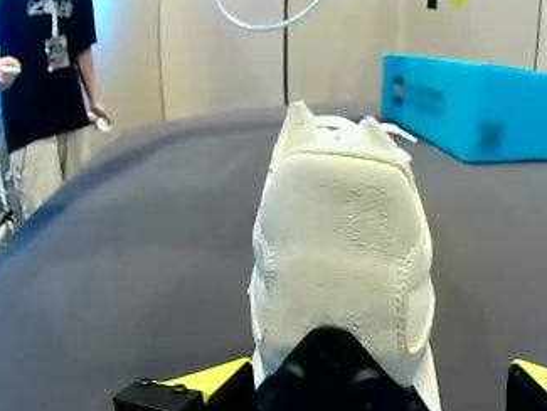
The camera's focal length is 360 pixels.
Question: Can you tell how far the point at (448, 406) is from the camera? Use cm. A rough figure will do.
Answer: Roughly 13 cm.

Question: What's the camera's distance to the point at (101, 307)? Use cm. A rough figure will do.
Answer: Roughly 24 cm.

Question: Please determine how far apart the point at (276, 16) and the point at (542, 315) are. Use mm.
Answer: Roughly 1721 mm.

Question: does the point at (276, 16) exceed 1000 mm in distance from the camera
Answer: Yes.

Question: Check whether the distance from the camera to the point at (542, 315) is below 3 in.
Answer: No.

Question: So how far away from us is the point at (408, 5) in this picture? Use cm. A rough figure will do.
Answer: Roughly 159 cm.

